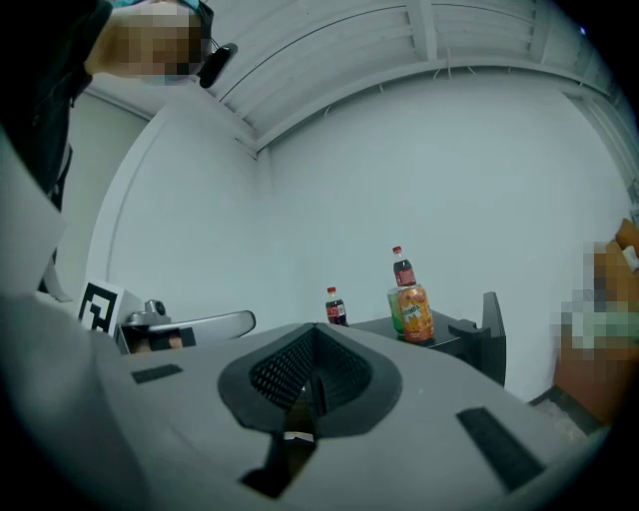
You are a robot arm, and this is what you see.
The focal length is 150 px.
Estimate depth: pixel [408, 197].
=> 30.0 inches.
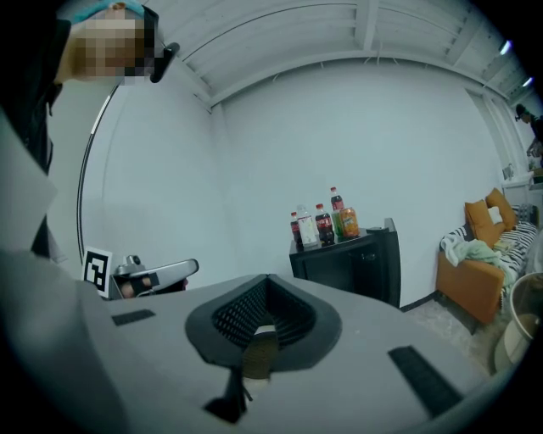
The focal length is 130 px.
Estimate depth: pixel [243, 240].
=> 44.6 inches.
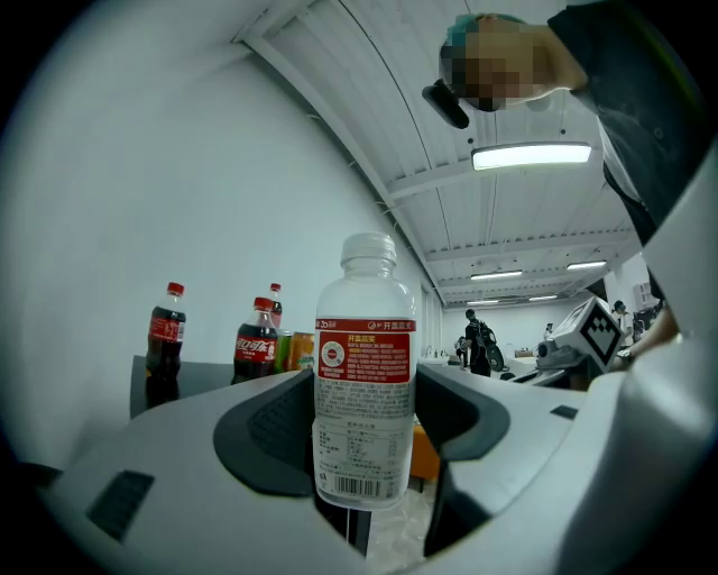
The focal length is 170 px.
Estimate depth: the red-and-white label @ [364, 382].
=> 2.9 inches.
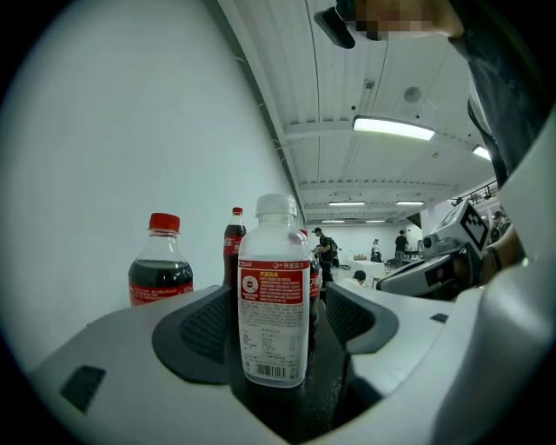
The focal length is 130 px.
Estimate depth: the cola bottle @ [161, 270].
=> 3.0 inches.
